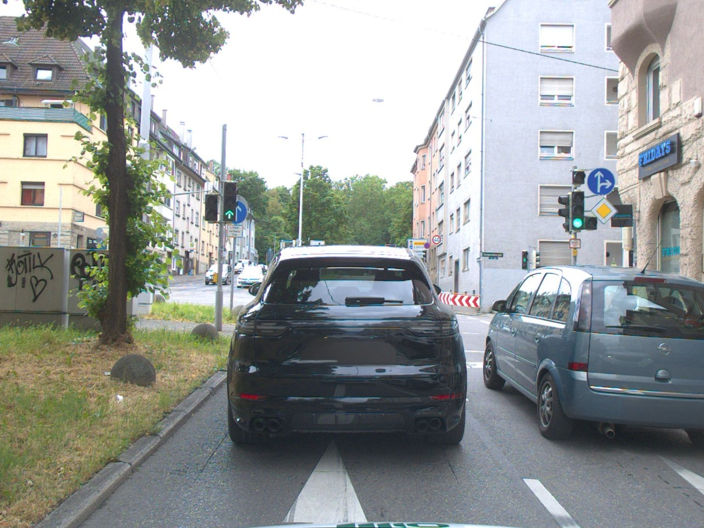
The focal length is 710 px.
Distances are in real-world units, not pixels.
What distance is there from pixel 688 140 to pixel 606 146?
2440 cm

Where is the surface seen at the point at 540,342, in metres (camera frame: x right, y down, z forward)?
(1.90, 0.75, 7.13)

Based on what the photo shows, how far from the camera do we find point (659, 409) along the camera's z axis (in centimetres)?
596

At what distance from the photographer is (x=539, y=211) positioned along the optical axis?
36.3m

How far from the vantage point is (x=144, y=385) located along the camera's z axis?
7.70m

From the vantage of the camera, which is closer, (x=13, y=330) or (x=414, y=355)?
(x=414, y=355)

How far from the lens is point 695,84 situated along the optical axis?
14258 mm

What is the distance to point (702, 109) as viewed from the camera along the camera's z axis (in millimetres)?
13862

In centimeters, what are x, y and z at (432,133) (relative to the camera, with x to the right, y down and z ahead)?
(680, -1052, 5973)

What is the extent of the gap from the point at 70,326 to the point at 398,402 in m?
8.86

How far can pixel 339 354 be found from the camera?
5.22 meters

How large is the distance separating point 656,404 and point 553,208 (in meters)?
31.4

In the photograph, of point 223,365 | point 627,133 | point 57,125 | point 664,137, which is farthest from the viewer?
point 57,125

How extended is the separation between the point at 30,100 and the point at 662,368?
51770 mm

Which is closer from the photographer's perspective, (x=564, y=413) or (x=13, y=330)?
(x=564, y=413)

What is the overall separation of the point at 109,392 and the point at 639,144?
14.0 m

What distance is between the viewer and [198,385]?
26.6ft

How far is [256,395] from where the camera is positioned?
5232 millimetres

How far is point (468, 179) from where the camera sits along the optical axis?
4188 cm

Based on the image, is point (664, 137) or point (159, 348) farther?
point (664, 137)

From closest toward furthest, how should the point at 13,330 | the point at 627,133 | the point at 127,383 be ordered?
the point at 127,383 → the point at 13,330 → the point at 627,133

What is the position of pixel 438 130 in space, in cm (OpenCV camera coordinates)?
(658, -975, 5433)

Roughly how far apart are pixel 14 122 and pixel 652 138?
42450 millimetres
